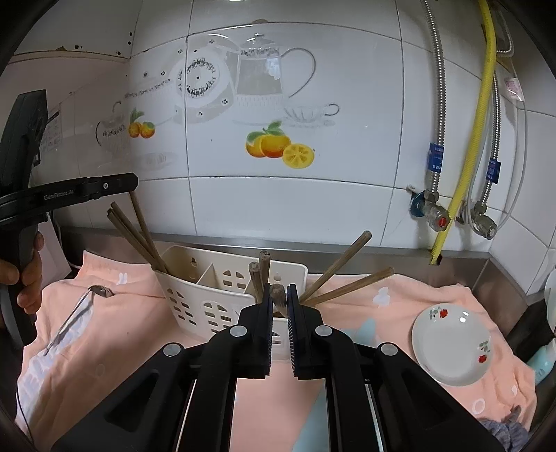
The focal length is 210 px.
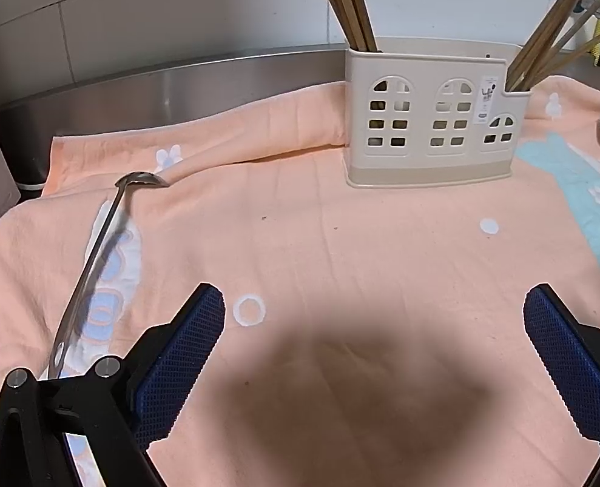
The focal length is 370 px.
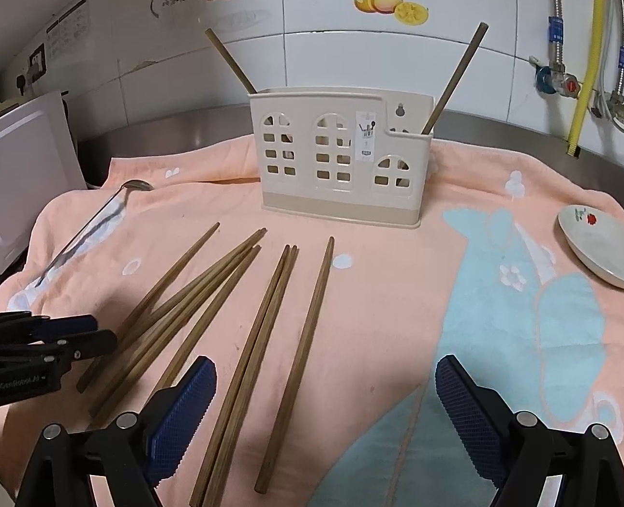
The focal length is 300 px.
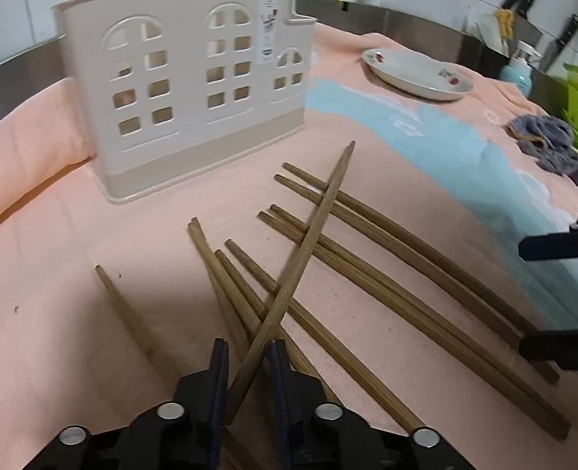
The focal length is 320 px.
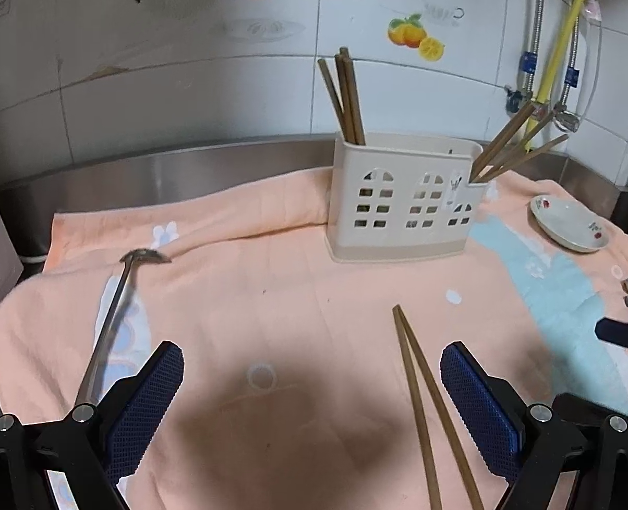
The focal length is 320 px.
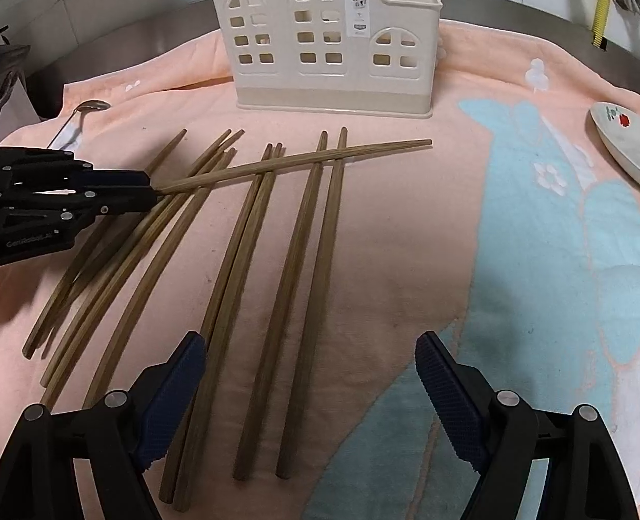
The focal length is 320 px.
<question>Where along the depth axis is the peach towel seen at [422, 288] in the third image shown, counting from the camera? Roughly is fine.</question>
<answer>24 centimeters.</answer>
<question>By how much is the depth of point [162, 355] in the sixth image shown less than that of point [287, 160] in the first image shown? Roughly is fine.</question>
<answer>16 centimeters.</answer>
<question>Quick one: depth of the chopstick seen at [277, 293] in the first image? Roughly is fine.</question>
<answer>13 centimeters.</answer>
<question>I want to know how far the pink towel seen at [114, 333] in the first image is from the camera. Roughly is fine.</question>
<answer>27 centimeters.</answer>
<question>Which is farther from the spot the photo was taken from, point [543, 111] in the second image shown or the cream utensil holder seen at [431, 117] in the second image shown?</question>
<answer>Point [543, 111] in the second image shown.</answer>
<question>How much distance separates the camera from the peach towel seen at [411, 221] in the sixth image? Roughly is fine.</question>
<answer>18 centimeters.</answer>
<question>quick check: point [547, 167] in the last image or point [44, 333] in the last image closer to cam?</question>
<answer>Point [44, 333] in the last image.</answer>
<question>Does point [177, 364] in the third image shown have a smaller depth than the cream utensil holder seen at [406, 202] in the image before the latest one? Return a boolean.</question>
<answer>True</answer>
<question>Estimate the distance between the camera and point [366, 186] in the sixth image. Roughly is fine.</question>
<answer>20 centimeters.</answer>
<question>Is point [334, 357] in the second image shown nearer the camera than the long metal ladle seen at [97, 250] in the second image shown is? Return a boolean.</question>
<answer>True</answer>
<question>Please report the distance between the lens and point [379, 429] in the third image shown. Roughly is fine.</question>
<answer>15 centimeters.</answer>
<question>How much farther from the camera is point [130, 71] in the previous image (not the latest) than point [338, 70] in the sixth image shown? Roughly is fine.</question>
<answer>6 centimeters.</answer>
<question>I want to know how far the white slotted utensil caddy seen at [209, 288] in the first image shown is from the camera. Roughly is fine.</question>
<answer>22 centimeters.</answer>
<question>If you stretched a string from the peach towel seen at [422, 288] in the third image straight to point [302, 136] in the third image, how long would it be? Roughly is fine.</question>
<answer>19 centimeters.</answer>
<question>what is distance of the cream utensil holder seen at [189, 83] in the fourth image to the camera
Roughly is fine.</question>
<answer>18 centimeters.</answer>
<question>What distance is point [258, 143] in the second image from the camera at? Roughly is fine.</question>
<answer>40 centimeters.</answer>
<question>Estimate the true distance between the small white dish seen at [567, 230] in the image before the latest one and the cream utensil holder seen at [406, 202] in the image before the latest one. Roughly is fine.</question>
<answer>41 centimeters.</answer>
